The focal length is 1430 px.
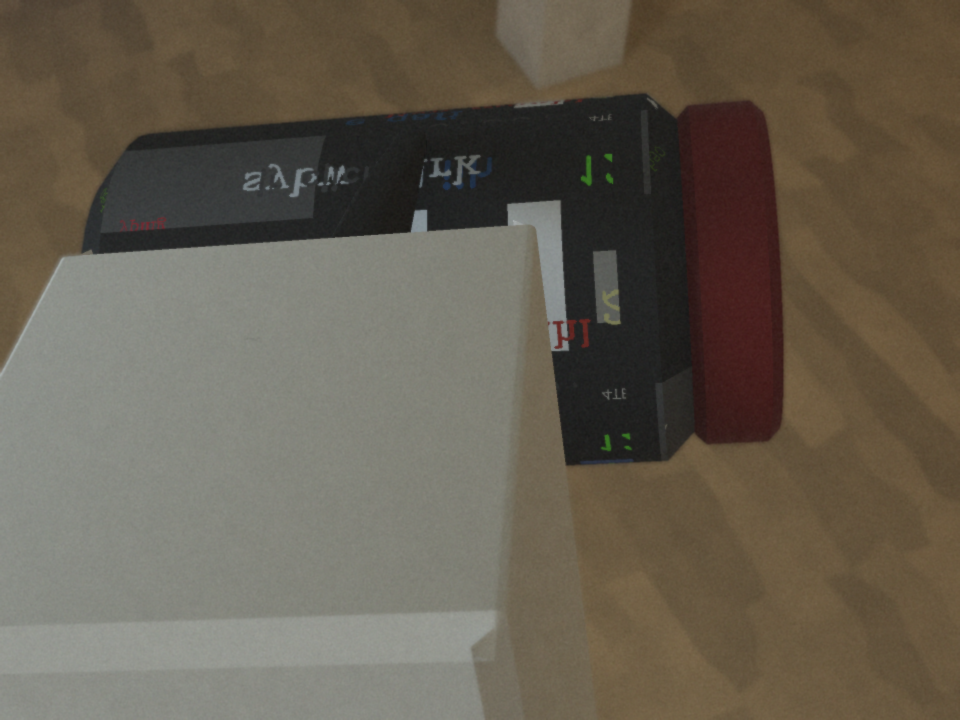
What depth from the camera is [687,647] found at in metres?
1.54

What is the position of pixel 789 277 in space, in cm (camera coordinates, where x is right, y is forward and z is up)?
(40.9, 188.5, 10.9)

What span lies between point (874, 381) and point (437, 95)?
75.2 cm

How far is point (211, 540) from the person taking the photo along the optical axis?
12.4 cm

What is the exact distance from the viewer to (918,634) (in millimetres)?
1566

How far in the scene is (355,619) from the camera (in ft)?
0.38

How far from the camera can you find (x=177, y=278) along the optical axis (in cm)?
15.7

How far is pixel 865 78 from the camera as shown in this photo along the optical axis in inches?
84.28

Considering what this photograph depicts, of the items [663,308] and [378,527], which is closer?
[378,527]

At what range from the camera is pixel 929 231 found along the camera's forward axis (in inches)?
76.70

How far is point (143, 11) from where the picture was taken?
2168 mm

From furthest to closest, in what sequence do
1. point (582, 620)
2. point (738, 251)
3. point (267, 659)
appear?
point (738, 251), point (582, 620), point (267, 659)

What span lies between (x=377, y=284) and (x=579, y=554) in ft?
4.86

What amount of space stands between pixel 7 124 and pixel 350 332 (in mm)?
1996

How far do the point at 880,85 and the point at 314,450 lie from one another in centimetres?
213.4

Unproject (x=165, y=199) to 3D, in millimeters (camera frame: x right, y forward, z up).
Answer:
(-54, 243, 27)

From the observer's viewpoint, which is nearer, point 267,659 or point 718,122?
point 267,659

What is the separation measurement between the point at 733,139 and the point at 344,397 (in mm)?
120

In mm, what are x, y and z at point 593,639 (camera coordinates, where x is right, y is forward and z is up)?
(123, 1546, -303)

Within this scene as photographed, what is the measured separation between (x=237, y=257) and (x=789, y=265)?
1.80 metres

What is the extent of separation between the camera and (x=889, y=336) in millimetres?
1829

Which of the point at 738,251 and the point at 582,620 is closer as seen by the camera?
the point at 582,620

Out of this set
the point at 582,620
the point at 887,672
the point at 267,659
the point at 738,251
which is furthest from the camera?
the point at 887,672
